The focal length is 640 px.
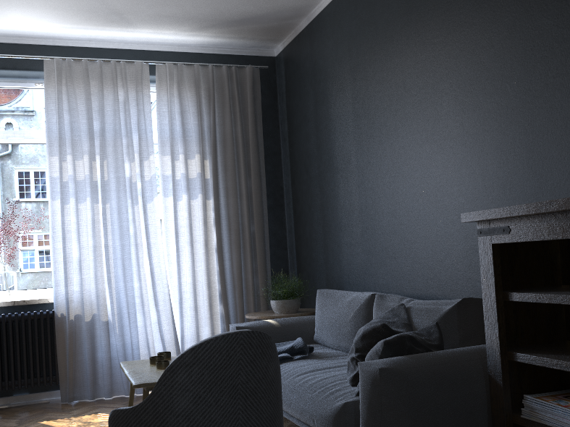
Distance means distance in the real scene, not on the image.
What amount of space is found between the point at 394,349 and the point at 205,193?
126 inches

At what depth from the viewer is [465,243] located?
3.38m

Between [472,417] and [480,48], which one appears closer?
[472,417]

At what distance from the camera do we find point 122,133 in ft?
17.8

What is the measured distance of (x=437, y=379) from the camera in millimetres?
2519

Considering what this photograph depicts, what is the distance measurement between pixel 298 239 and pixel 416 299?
79.1 inches

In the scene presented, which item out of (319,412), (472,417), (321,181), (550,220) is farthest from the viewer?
(321,181)

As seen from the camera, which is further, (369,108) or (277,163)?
(277,163)

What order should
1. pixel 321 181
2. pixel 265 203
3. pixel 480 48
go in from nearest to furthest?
pixel 480 48 → pixel 321 181 → pixel 265 203

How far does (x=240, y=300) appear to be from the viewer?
5.59 m

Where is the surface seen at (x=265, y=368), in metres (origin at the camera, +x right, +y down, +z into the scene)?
(-0.07, 0.52, 2.14)

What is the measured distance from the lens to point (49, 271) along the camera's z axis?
551cm

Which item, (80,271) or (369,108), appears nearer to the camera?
(369,108)

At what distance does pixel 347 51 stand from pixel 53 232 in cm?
270

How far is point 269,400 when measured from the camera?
85.6 inches

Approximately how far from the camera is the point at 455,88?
342 cm

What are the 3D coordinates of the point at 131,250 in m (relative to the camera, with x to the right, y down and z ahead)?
(-1.27, 0.30, 5.34)

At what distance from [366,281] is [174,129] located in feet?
7.19

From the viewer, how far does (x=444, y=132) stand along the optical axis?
3.53 meters

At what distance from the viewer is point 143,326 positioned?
5301 mm

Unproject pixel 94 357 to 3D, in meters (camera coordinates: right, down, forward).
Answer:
(-1.54, 1.16, 5.18)

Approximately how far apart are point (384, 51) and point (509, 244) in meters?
1.94

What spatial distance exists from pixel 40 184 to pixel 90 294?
109 cm
